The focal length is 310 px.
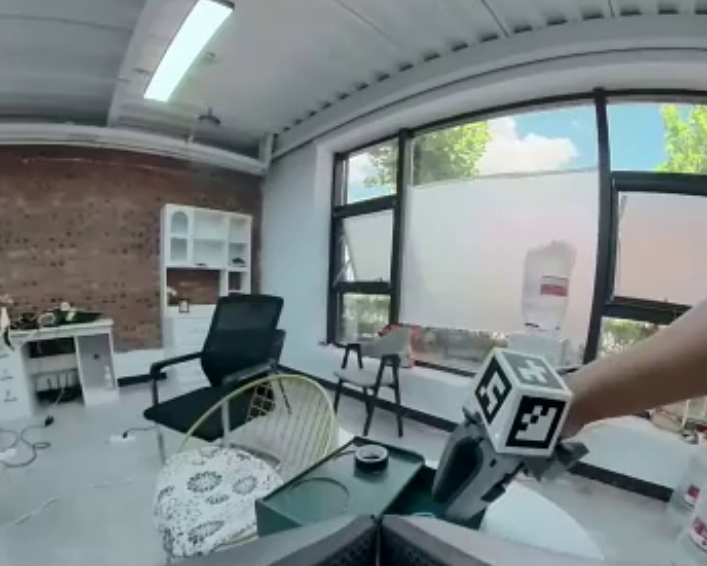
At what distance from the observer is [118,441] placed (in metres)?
1.839

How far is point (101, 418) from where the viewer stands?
222.3cm

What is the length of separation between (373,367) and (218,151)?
324.1 cm

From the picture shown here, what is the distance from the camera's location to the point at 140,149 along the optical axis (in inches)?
132.50

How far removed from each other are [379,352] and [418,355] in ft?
2.899

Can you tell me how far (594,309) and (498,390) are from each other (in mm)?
2386

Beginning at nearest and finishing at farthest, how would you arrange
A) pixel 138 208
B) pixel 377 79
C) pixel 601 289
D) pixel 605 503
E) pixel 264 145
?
pixel 605 503, pixel 601 289, pixel 377 79, pixel 138 208, pixel 264 145

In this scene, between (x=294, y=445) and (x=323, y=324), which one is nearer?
(x=294, y=445)

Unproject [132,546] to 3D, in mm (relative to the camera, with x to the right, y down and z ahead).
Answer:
(-1059, 1115, 908)

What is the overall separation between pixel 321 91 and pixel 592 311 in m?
3.350

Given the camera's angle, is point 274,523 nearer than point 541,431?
No

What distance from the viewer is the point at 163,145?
10.844 ft

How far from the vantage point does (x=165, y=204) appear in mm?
3496

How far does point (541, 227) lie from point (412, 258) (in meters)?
1.331

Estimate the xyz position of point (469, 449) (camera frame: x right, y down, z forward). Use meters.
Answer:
(0.143, 0.199, 0.320)

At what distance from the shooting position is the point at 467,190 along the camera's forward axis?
9.414 feet

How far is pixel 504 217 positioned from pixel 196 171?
3.797 meters

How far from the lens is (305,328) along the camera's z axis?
3.966m

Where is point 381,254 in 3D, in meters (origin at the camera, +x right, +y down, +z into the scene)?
(0.317, -0.337, 3.605)

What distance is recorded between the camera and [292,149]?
419.9 centimetres

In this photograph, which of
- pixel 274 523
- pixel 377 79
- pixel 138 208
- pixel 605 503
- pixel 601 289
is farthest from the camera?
pixel 138 208

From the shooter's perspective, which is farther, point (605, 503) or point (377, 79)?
point (377, 79)

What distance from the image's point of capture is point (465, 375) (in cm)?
269.6
